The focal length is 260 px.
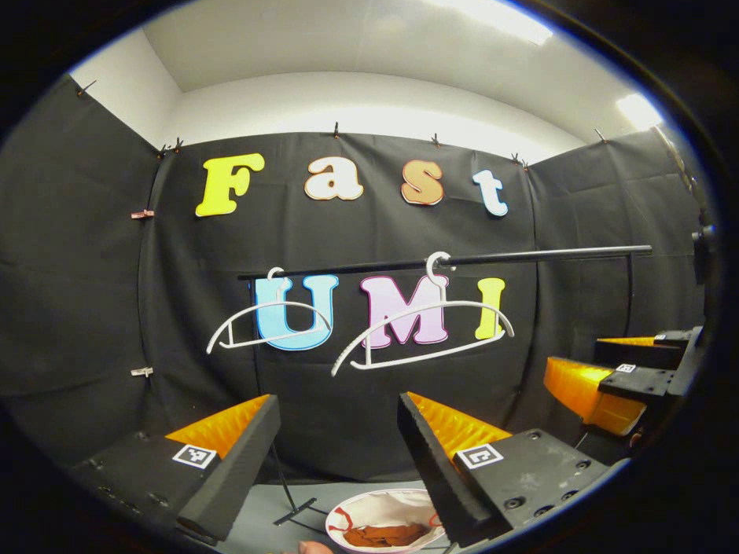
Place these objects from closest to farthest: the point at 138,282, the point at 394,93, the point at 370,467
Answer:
the point at 138,282 < the point at 370,467 < the point at 394,93

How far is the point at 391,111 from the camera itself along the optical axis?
1093 millimetres

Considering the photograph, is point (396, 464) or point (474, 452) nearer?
point (474, 452)

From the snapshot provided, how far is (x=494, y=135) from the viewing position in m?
1.213

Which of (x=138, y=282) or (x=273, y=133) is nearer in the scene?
(x=138, y=282)

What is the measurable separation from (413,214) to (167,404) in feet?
4.603

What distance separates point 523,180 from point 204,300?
1.731 m

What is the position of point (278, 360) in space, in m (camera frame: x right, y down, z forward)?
(-0.324, 0.347, 0.826)

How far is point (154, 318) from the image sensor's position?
70.3 cm

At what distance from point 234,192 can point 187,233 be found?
0.275 metres

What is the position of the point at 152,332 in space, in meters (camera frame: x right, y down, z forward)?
(-0.835, 0.247, 0.686)

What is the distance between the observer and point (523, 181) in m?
1.155

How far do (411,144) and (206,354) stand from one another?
139.5cm

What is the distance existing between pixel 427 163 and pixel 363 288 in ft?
2.434

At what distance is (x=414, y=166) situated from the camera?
105.1 centimetres

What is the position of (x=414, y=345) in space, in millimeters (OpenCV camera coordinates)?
(179, 296, 923)

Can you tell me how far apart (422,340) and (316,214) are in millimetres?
694

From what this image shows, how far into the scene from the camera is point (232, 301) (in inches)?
32.51

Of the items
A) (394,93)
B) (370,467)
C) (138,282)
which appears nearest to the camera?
(138,282)

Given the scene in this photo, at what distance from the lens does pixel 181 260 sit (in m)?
0.779

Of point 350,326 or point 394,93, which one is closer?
point 350,326

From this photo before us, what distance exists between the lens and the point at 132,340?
59.9 centimetres

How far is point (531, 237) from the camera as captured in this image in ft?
3.665
